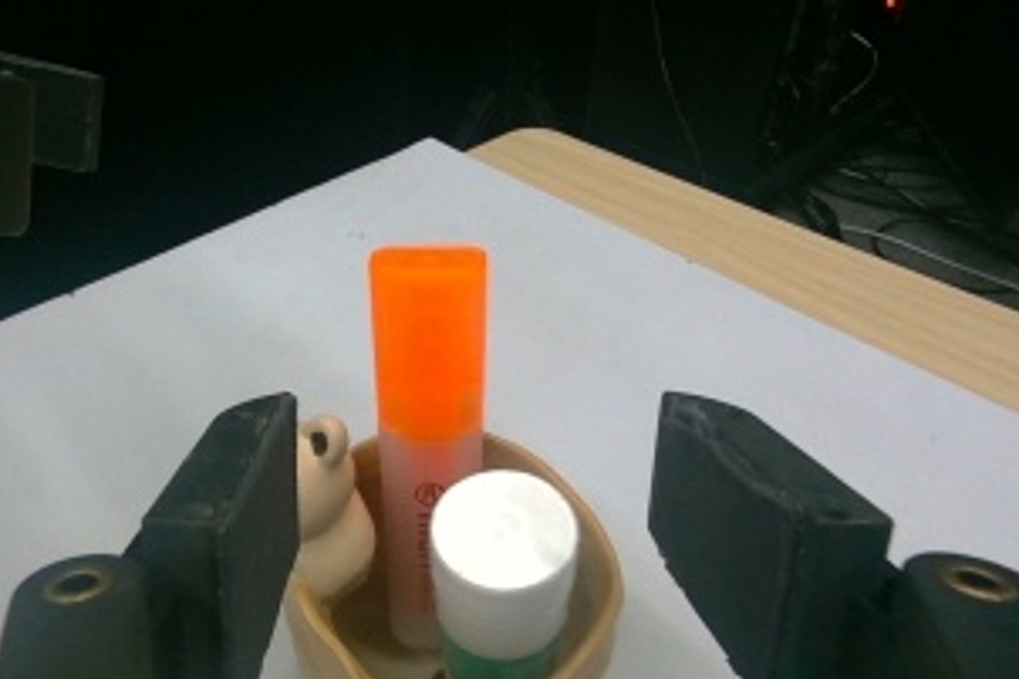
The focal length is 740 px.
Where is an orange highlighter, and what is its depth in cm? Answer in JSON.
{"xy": [430, 278], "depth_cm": 14.0}
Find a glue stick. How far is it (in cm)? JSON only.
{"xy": [504, 521], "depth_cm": 12.5}
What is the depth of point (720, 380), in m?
0.298
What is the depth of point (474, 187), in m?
0.428
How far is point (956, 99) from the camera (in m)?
1.397
